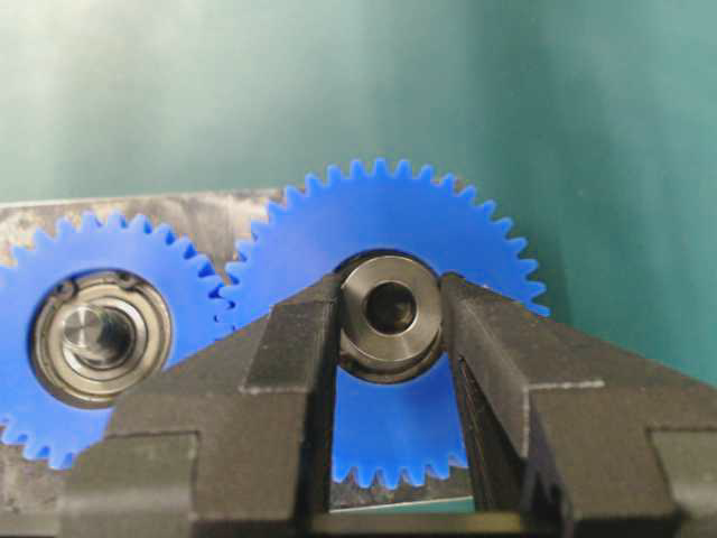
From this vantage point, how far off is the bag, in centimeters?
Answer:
not found
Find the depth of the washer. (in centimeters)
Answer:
18.3 centimeters
